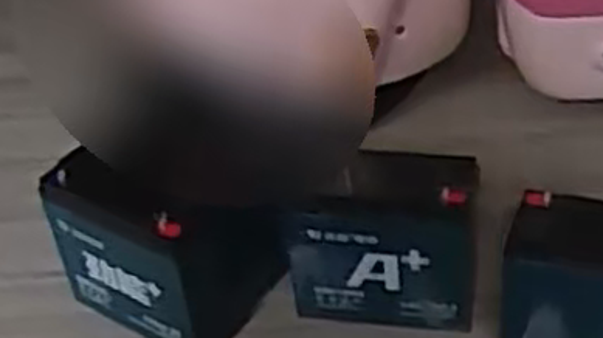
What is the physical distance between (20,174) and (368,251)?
50.9 cm

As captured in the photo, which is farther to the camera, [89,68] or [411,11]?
[89,68]

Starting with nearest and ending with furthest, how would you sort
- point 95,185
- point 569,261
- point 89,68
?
point 569,261, point 95,185, point 89,68

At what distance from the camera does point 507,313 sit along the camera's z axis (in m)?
1.01

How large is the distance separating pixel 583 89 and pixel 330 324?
0.35m

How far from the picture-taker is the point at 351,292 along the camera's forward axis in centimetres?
109.7

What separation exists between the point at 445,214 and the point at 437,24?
0.24 m

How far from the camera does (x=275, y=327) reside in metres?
1.16

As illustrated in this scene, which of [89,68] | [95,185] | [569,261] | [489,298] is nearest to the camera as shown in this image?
[569,261]

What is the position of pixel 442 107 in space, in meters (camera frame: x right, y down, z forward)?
(0.178, -0.077, 1.372)

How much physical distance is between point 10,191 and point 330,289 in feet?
1.53

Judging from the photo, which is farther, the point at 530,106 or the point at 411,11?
the point at 530,106

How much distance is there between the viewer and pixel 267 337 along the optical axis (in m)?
1.17

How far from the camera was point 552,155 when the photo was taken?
4.233ft

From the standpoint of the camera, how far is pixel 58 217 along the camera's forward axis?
110.0 centimetres

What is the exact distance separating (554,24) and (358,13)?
19.3cm

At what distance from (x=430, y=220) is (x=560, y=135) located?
0.36 metres

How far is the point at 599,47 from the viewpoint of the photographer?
102.6cm

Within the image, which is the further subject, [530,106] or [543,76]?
[530,106]

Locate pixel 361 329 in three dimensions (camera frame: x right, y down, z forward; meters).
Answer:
(0.062, 0.165, 1.126)

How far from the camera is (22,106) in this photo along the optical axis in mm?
1443

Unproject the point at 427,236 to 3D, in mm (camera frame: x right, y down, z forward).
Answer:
(116, 62, 1007)

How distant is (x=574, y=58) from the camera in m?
1.05
